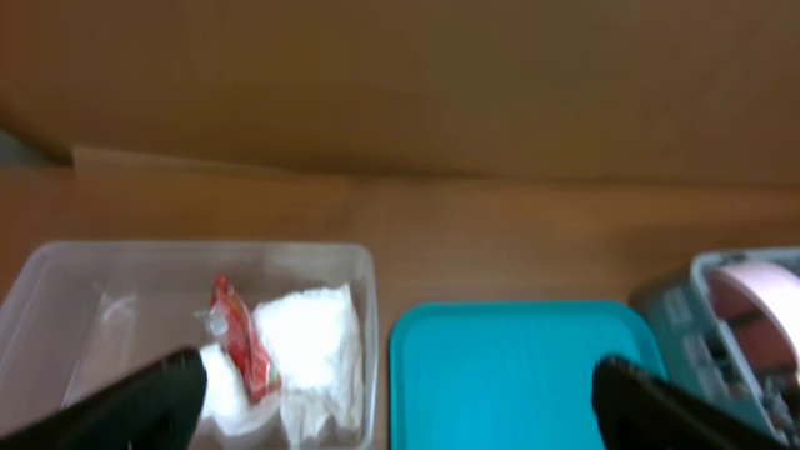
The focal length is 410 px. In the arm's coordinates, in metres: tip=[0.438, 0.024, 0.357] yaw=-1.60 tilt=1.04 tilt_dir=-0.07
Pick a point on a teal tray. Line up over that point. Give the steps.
Teal tray: pixel (493, 361)
Going straight down, the gripper lands: below the picture
Offset right in the picture ≈ 0.131 m
Offset up in the picture ≈ 0.098 m
Picture right, in the arm's axes = (cos(yaw), sin(yaw)) = (cos(-1.60), sin(-1.60)) = (-0.029, -1.000)
Picture up, in the arm's axes = (-sin(yaw), cos(yaw)) = (1.000, -0.029)
Move = offset right · picture right + offset up · picture up = 0.131 · (-0.029, -1.000) + 0.098 · (1.000, -0.029) = (0.094, -0.134) m
Target = tip + move = (0.438, 0.024) + (0.094, -0.134) = (0.532, -0.110) m
Distance to move = √(0.094² + (-0.134)²) = 0.164 m
Lined up already (within 0.02 m)? 0.164 ≥ 0.02, so no
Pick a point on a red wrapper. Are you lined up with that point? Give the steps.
Red wrapper: pixel (231, 324)
Going straight down, the gripper lands: below the picture
Offset right in the picture ≈ -0.150 m
Offset up in the picture ≈ 0.121 m
Picture right, in the arm's axes = (cos(yaw), sin(yaw)) = (cos(-1.60), sin(-1.60)) = (-0.029, -1.000)
Picture up, in the arm's axes = (-sin(yaw), cos(yaw)) = (1.000, -0.029)
Move = offset right · picture right + offset up · picture up = -0.150 · (-0.029, -1.000) + 0.121 · (1.000, -0.029) = (0.125, 0.146) m
Target = tip + move = (0.438, 0.024) + (0.125, 0.146) = (0.563, 0.170) m
Distance to move = √(0.125² + 0.146²) = 0.192 m
Lined up (within 0.02 m)? 0.192 ≥ 0.02, so no
